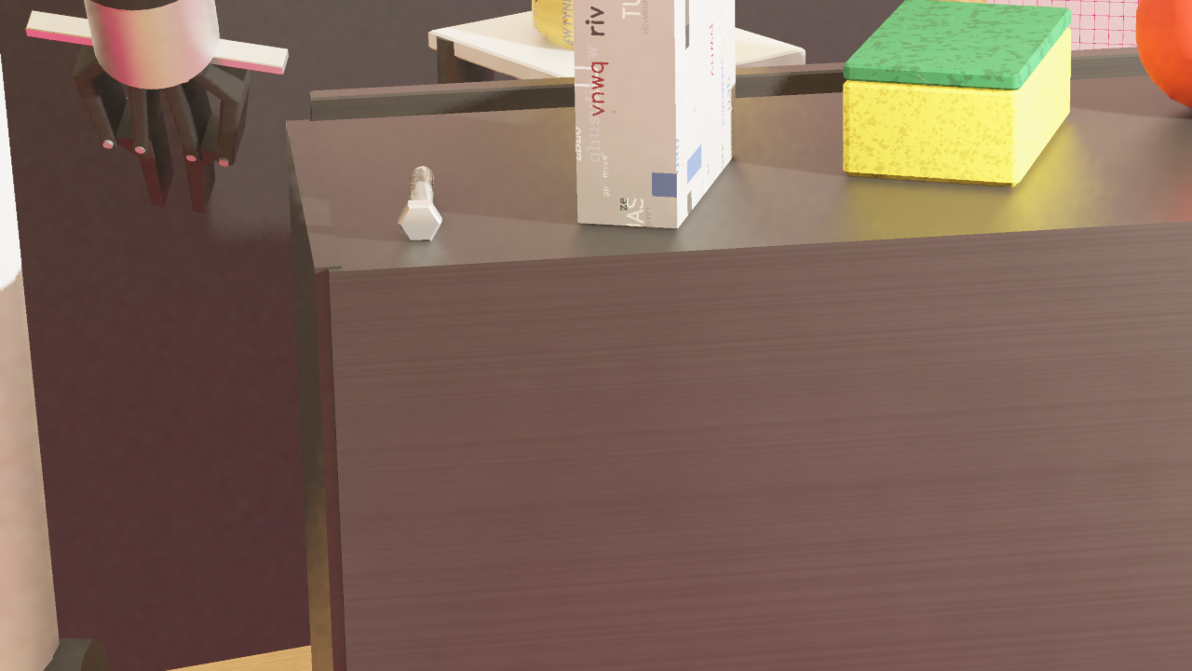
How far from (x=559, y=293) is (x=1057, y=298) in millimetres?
166

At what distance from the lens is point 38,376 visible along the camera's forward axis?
197.8cm

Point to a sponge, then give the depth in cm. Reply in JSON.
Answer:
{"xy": [956, 92], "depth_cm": 130.3}

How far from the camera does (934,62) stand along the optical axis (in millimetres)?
1310

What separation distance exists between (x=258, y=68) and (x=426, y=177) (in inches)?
15.39

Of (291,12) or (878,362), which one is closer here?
(878,362)

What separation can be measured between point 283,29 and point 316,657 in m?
0.615

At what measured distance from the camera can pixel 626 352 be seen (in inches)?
49.49

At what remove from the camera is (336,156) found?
4.467ft

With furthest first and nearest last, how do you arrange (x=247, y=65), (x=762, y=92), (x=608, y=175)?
1. (x=247, y=65)
2. (x=762, y=92)
3. (x=608, y=175)

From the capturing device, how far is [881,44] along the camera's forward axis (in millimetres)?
1335

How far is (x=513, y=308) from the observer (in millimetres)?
1247

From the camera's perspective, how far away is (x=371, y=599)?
127.3 centimetres

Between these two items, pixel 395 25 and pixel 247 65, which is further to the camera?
pixel 395 25

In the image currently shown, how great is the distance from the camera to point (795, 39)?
2.086 m

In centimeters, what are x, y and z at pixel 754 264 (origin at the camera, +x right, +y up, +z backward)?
(5.2, 2.3, -125.3)

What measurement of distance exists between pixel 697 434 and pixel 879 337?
68 millimetres

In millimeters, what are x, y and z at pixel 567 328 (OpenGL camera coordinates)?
(-9, 2, -1252)
